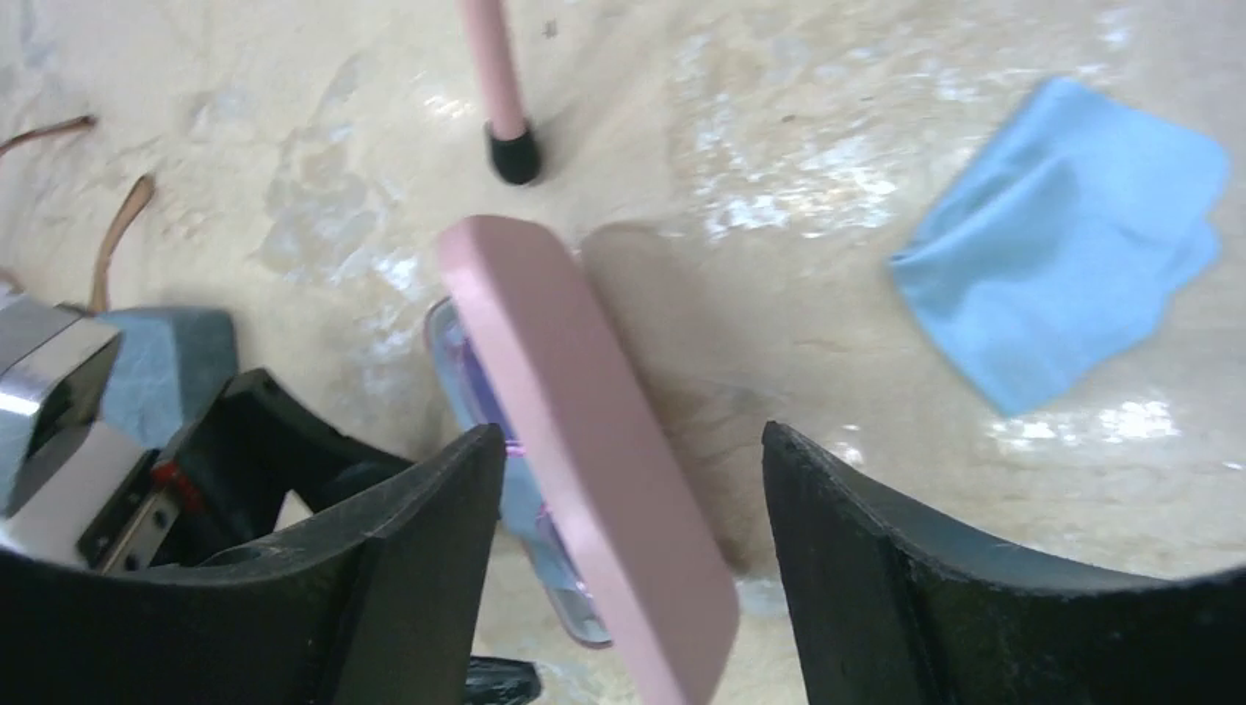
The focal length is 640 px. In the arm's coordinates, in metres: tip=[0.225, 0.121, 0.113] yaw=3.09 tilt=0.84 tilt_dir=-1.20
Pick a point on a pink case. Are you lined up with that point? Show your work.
Pink case: at (634, 529)
Going straight down, the gripper lands at: (741, 413)
Gap right in the picture: about -0.015 m
Gap up in the picture: about -0.027 m
Picture right, in the arm's axes = (cos(yaw), sin(yaw)) = (cos(3.09), sin(3.09)) = (-0.999, 0.052)
Picture up, in the arm's axes = (-sin(yaw), cos(yaw)) = (-0.052, -0.999)
Move = gap right * picture right + gap up * picture up = -0.015 * (-0.999, 0.052) + (-0.027) * (-0.052, -0.999) = (0.016, 0.026) m
Target = tip + move = (0.225, 0.121) + (0.016, 0.026) = (0.241, 0.147) m
Length of the move = sqrt(0.016^2 + 0.026^2) = 0.031 m
Lined up (within 0.02 m)? 0.031 >= 0.02, so no
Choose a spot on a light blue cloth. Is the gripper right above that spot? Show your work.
Light blue cloth: at (1066, 235)
Going straight down, the gripper lands at: (741, 413)
Gap right in the picture: about 0.101 m
Gap up in the picture: about 0.061 m
Picture right, in the arm's axes = (cos(yaw), sin(yaw)) = (cos(3.09), sin(3.09)) = (-0.999, 0.052)
Picture up, in the arm's axes = (-sin(yaw), cos(yaw)) = (-0.052, -0.999)
Move = gap right * picture right + gap up * picture up = 0.101 * (-0.999, 0.052) + 0.061 * (-0.052, -0.999) = (-0.104, -0.056) m
Target = tip + move = (0.225, 0.121) + (-0.104, -0.056) = (0.121, 0.065) m
Length of the move = sqrt((-0.104)^2 + (-0.056)^2) = 0.118 m
Lined up (within 0.02 m)? 0.118 >= 0.02, so no
